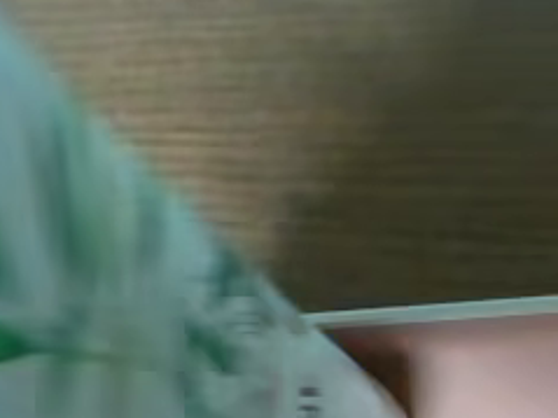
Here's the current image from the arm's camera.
What's the distance to the spot at pixel (423, 281) from the camera position, in centimetres? Just the number. Answer: 23.7
What's the distance to the spot at pixel (456, 255) from the camera position, in centimetres? Just the number. Answer: 23.7
distance from the spot at pixel (115, 96) to the spot at pixel (542, 216), in centimetres? Just the number. Answer: 15.2
The spot at pixel (36, 377) to the spot at pixel (10, 339), how far, in centimetres? Just the number. Answer: 0.4
What is the depth value of the spot at pixel (542, 216), in centimetres? Just the number. Answer: 23.5
How far away from the viewer does the spot at pixel (115, 96) sit, in centimetres? Just the number. Answer: 27.6
